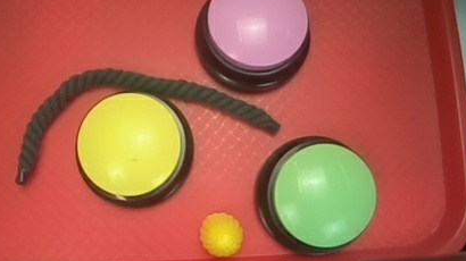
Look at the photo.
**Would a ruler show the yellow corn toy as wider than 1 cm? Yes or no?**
yes

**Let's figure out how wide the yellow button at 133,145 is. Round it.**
7 cm

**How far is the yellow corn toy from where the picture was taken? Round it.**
26 cm

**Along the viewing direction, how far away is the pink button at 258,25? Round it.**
26 cm

